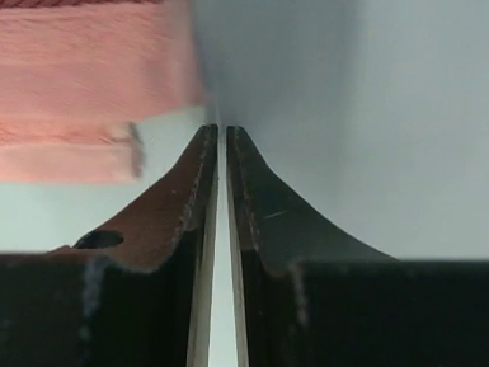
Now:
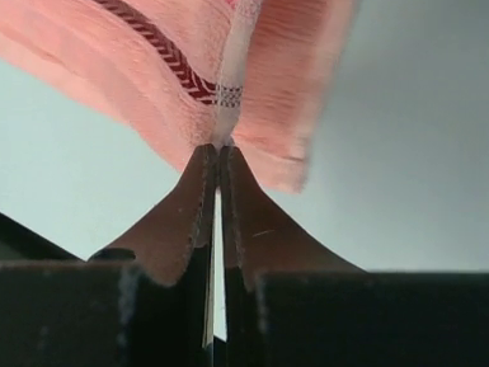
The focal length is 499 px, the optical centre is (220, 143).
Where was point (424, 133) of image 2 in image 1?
[196, 117]
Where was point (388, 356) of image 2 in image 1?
on the gripper
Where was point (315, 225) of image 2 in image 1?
hidden
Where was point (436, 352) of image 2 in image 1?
on the gripper
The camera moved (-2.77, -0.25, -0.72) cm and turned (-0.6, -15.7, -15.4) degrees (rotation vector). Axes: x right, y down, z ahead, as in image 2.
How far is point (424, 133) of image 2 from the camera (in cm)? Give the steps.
Same point in image 1: (196, 117)
Lens distortion: small
Corrected for the turn = (196, 117) rotated by (0.6, 15.7, 15.4) degrees = (342, 124)
Shift in x = 342 - 424 = -82 px
Pixels from centre = 342 - 220 = 122 px
Depth = (focal length * move right - pixels from centre * move ahead) / shift = (499 * (-2.77) - 122 * (-0.72)) / (-82) = (-1382.23 - (-87.84)) / (-82) = -1294.39 / (-82) = 15.8 cm
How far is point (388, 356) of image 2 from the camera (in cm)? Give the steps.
Same point in image 1: it moves with the camera, so can't triangulate
Estimated depth: about 3.2 cm
